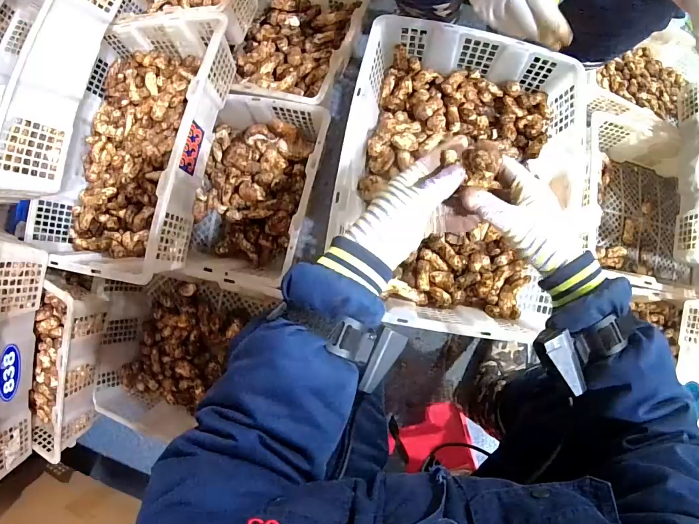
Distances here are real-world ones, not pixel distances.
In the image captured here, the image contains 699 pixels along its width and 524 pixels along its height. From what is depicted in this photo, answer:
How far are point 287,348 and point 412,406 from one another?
0.615 m

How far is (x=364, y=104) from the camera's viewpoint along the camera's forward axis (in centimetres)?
59.3

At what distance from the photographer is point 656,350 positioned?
0.288m

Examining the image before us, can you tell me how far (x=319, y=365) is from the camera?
33.1 cm

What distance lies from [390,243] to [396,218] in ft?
0.083

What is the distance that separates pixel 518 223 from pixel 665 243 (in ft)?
2.631

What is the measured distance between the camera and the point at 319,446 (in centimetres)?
31.9

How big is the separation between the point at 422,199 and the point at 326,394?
0.637 ft

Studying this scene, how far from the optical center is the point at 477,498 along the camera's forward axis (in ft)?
0.821

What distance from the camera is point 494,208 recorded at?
14.63 inches

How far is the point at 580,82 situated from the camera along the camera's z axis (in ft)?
1.816

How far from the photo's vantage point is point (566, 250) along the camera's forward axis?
1.137 feet

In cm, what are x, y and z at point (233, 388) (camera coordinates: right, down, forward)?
(-9.8, 10.1, 31.4)

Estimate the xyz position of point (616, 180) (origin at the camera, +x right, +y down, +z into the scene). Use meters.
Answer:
(0.655, -0.224, 0.843)

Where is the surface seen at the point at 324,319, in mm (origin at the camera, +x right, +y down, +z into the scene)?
(-22, 49, 346)

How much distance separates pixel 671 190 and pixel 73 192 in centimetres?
147.0

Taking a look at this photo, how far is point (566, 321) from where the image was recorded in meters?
0.336
